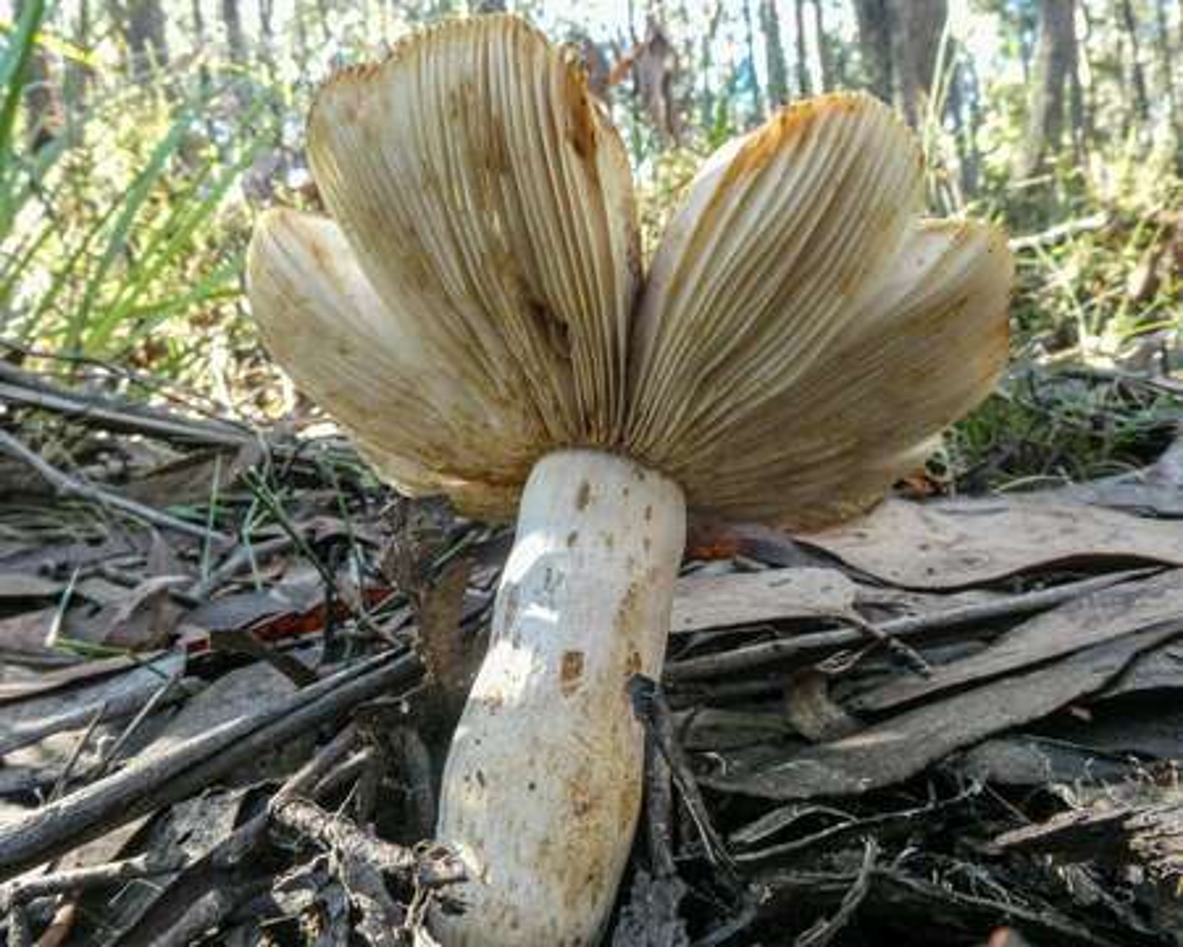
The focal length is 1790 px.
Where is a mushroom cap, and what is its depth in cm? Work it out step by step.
Location: (569, 316)
Edge pixels: (258, 227), (1005, 353)
Span in the image = sqrt((1005 - 258)^2 + (353 - 227)^2) = 758 px
True span: about 11.4 cm
Distance = focal length * true span / span in the image = 1790 * 11.4 / 758 = 26.9 cm
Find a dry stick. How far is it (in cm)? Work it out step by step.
Location: (887, 632)
Edge pixels: (666, 674), (1144, 574)
Span in the image = sqrt((1144 - 666)^2 + (674 - 574)^2) = 488 px
True span: about 7.7 cm
Distance = focal length * true span / span in the image = 1790 * 7.7 / 488 = 28.2 cm
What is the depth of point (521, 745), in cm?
25.5
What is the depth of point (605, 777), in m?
0.254
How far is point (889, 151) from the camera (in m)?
0.248
